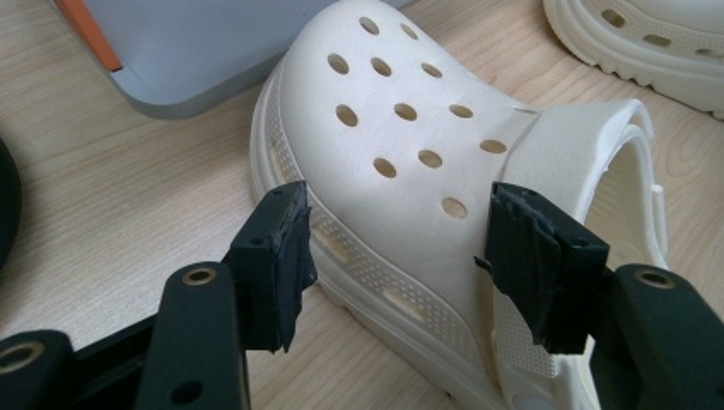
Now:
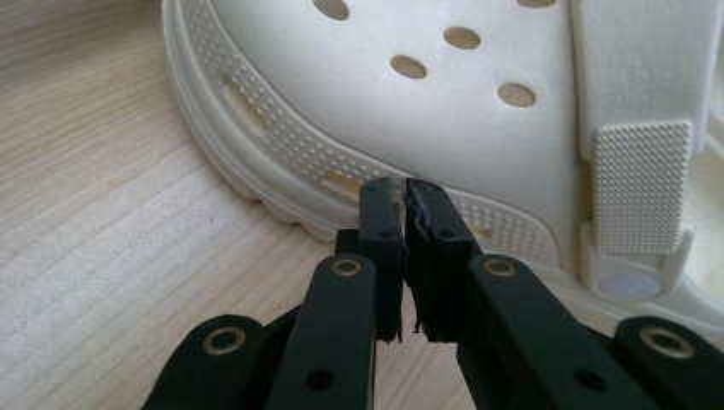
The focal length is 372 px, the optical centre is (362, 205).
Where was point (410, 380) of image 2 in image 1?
out of view
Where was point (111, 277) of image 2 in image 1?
hidden
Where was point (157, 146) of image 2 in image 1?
hidden
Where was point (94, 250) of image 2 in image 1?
hidden
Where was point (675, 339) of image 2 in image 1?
on the gripper
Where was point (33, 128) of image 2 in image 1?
[194, 215]
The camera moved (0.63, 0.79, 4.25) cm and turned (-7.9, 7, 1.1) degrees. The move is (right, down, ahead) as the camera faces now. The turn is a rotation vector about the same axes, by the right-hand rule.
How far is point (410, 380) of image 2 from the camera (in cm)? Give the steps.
Match in image 1: out of view, so can't triangulate
Estimated depth ≈ 13.7 cm
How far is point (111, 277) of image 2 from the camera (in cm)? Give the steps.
Match in image 1: hidden, so can't triangulate
Estimated depth ≈ 11.3 cm
